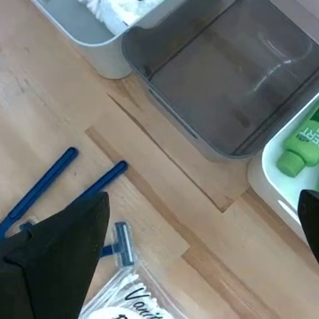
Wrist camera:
Wrist image vertical direction from the tool axis for the grey bin at (x=231, y=73) - Up.
the grey bin at (x=231, y=73) L-R distance from jaws - 40 millimetres right.
approach-axis distance from fingertips to the grey bin at (x=231, y=73) - 222 millimetres.
